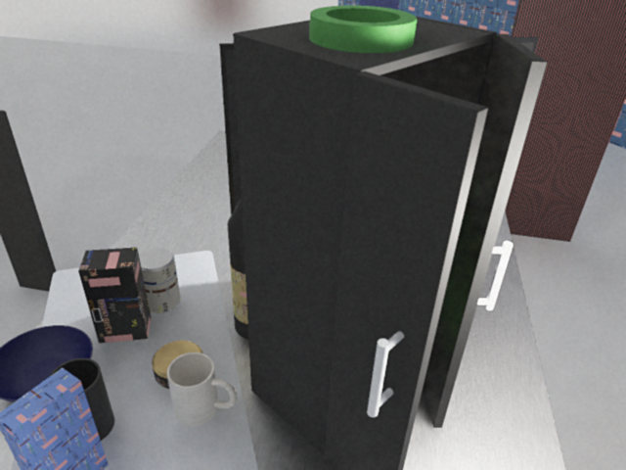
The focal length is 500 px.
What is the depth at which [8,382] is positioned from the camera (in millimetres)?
826

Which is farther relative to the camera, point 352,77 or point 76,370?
point 76,370

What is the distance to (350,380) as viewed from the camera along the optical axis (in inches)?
23.78

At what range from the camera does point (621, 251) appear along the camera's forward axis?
244.3 centimetres

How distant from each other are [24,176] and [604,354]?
2210 mm

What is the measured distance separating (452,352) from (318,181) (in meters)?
0.343

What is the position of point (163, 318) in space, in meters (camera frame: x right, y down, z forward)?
(-0.290, 0.162, 0.977)

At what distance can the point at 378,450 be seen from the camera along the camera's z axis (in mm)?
620

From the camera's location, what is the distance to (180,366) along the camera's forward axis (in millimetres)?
790

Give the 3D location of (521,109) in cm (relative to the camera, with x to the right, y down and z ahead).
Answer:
(21.0, -12.6, 50.5)

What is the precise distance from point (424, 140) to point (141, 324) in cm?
68.9

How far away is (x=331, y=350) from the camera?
2.057 feet

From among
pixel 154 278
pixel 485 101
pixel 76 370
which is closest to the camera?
pixel 485 101

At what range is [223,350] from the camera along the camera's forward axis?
3.003 ft

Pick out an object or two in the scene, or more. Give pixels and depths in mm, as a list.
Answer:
- can (160, 279): 943 mm
- bowl (38, 357): 878 mm
- box (115, 294): 863 mm

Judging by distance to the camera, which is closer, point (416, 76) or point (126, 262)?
point (416, 76)

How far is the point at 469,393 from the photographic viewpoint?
0.856 metres

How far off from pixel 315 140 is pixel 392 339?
211 mm
